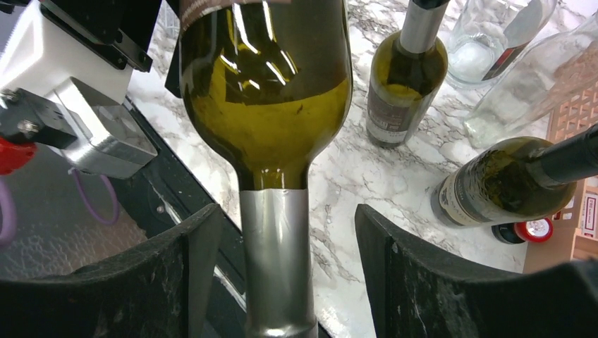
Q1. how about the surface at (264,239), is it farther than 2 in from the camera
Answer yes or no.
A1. Yes

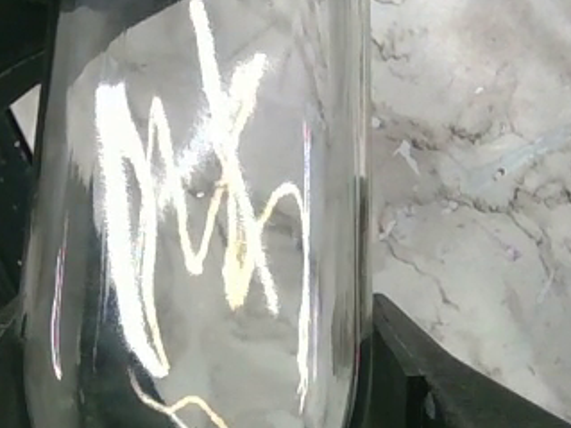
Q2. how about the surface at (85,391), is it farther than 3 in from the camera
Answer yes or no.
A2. Yes

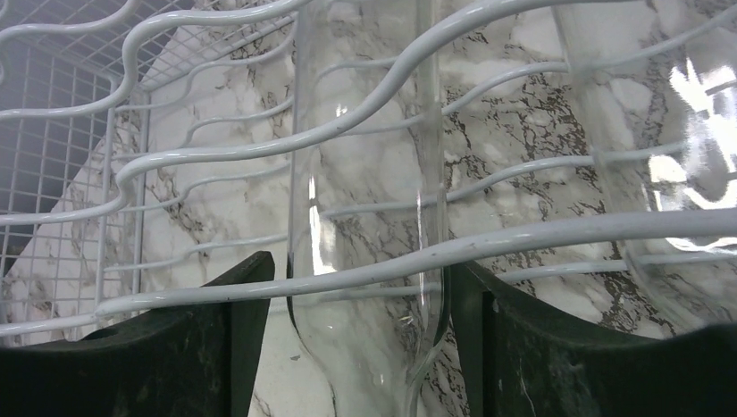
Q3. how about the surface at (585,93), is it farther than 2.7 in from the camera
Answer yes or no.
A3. Yes

